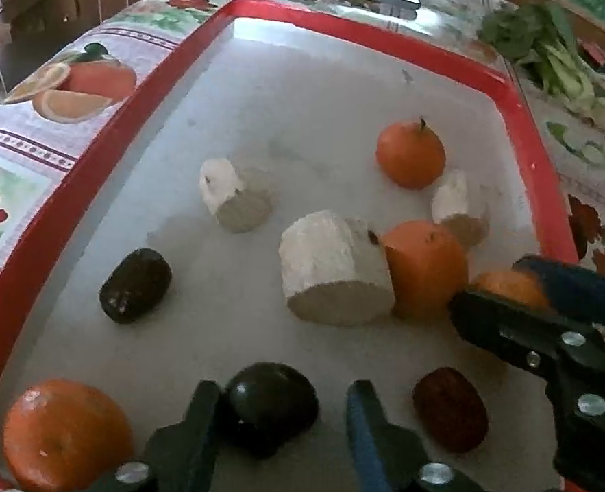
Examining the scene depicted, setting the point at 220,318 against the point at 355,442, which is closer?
the point at 355,442

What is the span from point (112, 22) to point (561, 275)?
315 millimetres

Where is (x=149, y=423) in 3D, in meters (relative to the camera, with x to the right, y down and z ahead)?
(-0.047, 0.053, 0.114)

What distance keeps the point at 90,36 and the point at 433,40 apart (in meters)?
0.286

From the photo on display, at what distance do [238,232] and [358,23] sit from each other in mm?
182

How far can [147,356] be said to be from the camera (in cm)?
12.7

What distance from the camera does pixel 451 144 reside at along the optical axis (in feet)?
0.764

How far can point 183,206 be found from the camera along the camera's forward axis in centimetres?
16.8

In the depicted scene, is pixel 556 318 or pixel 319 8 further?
pixel 319 8

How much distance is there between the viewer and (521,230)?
19.8cm

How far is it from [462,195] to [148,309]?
0.437ft

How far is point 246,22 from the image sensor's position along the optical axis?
0.864 feet

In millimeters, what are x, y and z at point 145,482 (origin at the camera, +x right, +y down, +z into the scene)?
(-29, 44, 66)

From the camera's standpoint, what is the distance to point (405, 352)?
5.71 inches

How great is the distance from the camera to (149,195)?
168 millimetres

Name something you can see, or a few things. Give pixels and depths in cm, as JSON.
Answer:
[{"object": "red tray", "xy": [232, 103], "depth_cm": 21.7}, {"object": "dark red date", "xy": [449, 407], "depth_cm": 12.0}, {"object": "dark fruit", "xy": [273, 414], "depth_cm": 10.5}]

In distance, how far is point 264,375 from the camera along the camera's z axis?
0.363 feet
